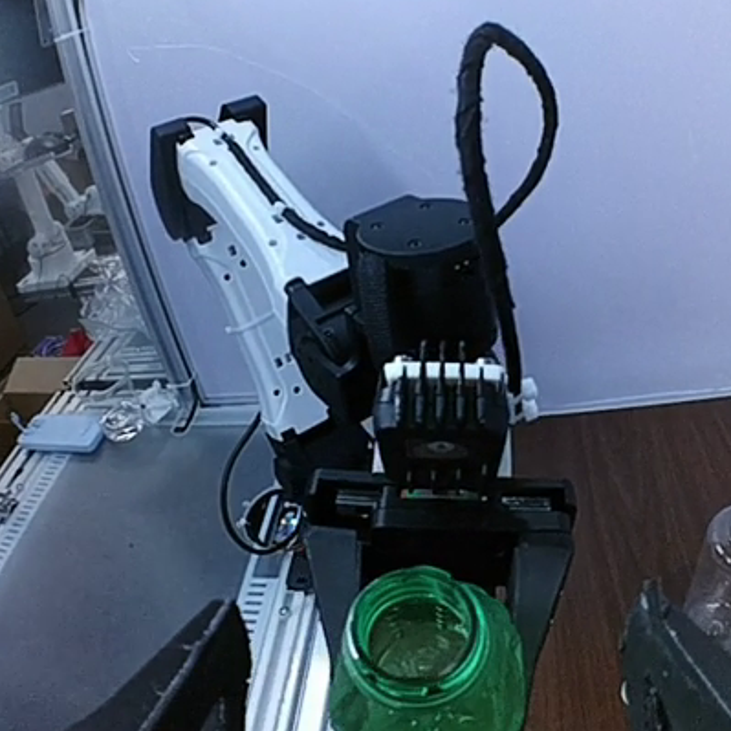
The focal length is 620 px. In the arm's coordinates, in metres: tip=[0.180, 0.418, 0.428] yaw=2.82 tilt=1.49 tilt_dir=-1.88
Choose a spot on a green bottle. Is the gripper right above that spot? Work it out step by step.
Green bottle: pixel (427, 673)
Spot straight below the gripper: (448, 689)
Error right in the image ≈ -0.004 m
Error up in the image ≈ 0.004 m
Image right, in the arm's axes = (cos(yaw), sin(yaw)) = (cos(2.82), sin(2.82)) = (-0.949, 0.316)
Image up, in the arm's axes = (-sin(yaw), cos(yaw)) = (-0.316, -0.949)
Move = error right · image right + error up · image up = -0.004 · (-0.949, 0.316) + 0.004 · (-0.316, -0.949) = (0.003, -0.005) m
Goal = tip + move = (0.180, 0.418) + (0.003, -0.005) = (0.183, 0.413) m
Distance to move = √(0.003² + (-0.005)²) = 0.006 m
Lined up (within 0.02 m)? 0.006 < 0.02, so yes
